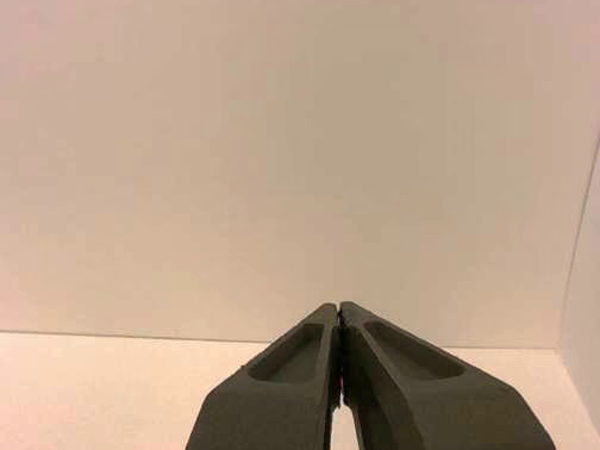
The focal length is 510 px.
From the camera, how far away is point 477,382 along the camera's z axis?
8.7 cm

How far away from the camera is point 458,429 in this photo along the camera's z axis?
73 millimetres

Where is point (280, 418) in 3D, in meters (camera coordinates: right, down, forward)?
(-0.003, 0.029, 0.076)

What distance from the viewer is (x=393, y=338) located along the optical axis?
11.0cm

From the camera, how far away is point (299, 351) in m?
0.102

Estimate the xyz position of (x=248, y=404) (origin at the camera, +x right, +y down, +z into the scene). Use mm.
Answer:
(-8, 28, 79)

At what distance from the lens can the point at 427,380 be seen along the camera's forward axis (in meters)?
0.089

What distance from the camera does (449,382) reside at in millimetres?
87

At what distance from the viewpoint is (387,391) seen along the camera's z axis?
89 mm

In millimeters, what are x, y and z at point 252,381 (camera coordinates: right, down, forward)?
(-8, 27, 87)

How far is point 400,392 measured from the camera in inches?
3.27

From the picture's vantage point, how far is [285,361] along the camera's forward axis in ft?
0.317
